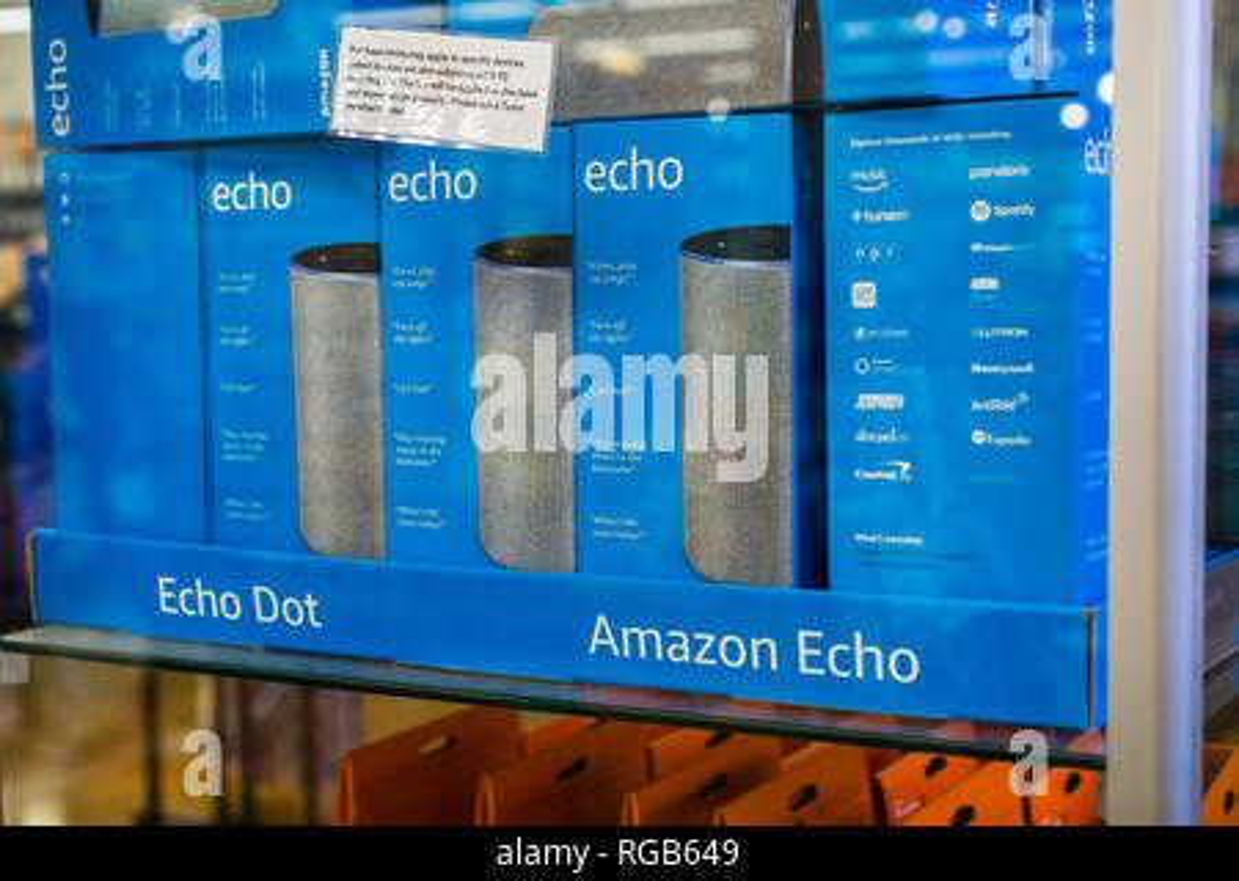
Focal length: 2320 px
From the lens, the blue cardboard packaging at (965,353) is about 77.7 centimetres away.
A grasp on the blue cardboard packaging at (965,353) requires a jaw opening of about 9.0 centimetres.
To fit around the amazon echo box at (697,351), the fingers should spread 8.6 centimetres.
